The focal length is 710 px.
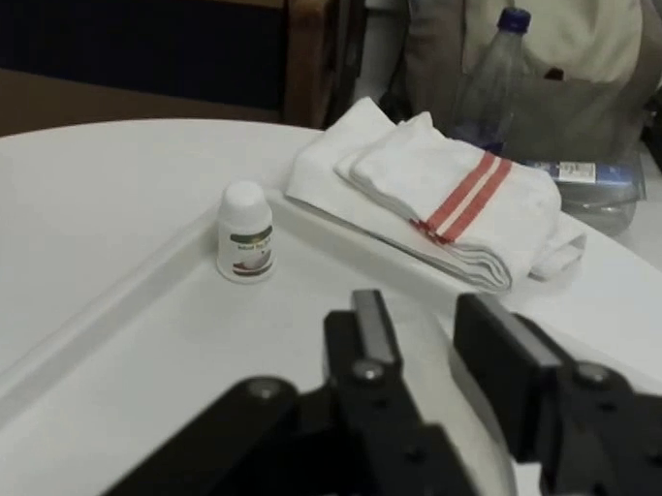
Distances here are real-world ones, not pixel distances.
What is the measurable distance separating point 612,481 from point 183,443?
0.197 feet

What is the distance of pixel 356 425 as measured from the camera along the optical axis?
0.351 feet

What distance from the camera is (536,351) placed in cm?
13.9

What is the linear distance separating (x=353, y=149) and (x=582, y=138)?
432 mm

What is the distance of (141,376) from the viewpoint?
46.3 centimetres

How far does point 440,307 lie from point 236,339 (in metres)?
0.149

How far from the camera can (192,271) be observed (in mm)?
534

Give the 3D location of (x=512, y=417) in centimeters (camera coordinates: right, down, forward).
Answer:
(3.6, 3.4, 14.4)

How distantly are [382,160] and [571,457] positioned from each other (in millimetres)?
476

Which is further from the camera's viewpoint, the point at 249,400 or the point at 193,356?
the point at 193,356

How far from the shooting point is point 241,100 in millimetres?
1001

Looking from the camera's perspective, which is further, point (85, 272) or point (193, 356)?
point (85, 272)

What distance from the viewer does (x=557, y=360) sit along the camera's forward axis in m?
0.135

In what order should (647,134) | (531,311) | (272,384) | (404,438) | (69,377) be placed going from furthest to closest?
(647,134) > (531,311) > (69,377) > (272,384) > (404,438)

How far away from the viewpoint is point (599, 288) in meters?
0.551

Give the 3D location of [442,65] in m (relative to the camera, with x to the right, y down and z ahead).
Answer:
(0.136, -0.225, 0.887)

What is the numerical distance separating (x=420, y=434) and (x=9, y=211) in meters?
0.554

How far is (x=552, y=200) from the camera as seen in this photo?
0.579 meters

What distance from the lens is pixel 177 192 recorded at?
60.8 centimetres

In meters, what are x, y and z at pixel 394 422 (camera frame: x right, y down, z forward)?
(0.009, 0.026, 0.107)

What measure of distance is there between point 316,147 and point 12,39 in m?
0.678

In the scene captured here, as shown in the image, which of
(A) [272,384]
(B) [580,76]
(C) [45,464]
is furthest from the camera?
(B) [580,76]
